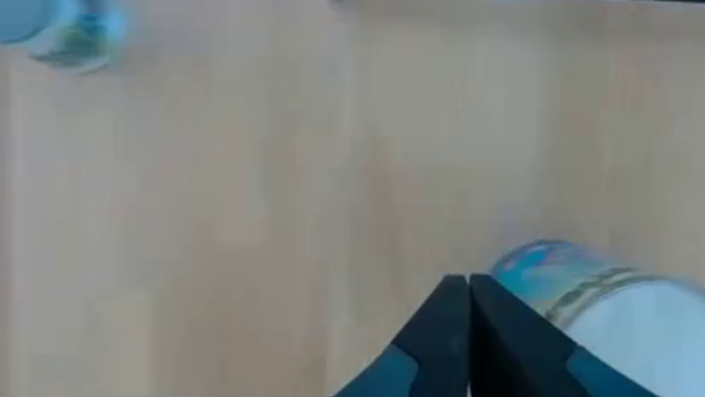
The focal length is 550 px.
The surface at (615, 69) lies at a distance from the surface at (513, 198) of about 7.3 cm.
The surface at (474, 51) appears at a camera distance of 23.6 cm.
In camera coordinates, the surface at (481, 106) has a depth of 23.7 cm.
